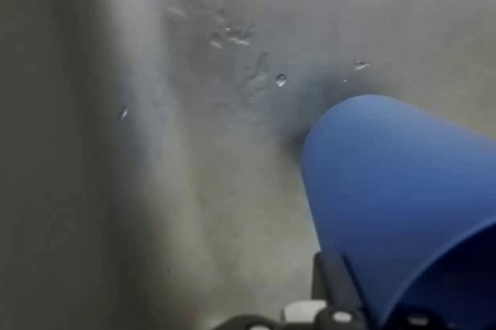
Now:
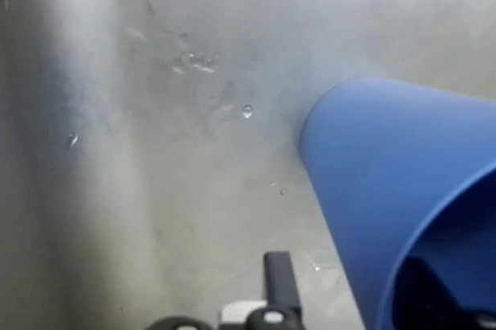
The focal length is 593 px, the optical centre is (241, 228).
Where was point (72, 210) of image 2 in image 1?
[123, 178]
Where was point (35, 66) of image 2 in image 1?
[88, 46]
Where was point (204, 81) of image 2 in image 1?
[240, 53]
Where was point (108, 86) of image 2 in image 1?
[152, 62]
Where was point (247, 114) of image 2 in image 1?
[281, 83]
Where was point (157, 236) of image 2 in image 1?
[200, 201]
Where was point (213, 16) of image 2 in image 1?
out of view
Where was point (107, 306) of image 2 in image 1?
[156, 267]
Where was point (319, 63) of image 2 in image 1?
[346, 31]
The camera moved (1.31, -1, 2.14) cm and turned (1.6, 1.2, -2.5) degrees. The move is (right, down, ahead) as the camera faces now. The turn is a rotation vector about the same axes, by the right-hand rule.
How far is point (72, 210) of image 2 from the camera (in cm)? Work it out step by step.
In image 1: (123, 178)
Lens distortion: small
Without the rotation = (123, 178) rotated by (-1.6, -1.2, 2.5) degrees = (112, 189)
Shift in x = 112 - 72 = 40 px
Pixels from centre = 112 - 241 = -129 px
Depth = (focal length × move right - pixels from centre × move ahead) / shift = (593 × 1.31 - (-129) × 2.14) / 40 = (776.83 - (-276.06)) / 40 = 1052.89 / 40 = 26.3 cm
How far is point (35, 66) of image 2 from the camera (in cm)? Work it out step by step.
In image 1: (88, 46)
Lens distortion: small
Without the rotation = (88, 46) rotated by (-1.6, -1.2, 2.5) degrees = (84, 56)
Shift in x = 84 - 35 = 49 px
Pixels from centre = 84 - 241 = -157 px
Depth = (focal length × move right - pixels from centre × move ahead) / shift = (593 × 1.31 - (-157) × 2.14) / 49 = (776.83 - (-335.98)) / 49 = 1112.81 / 49 = 22.7 cm
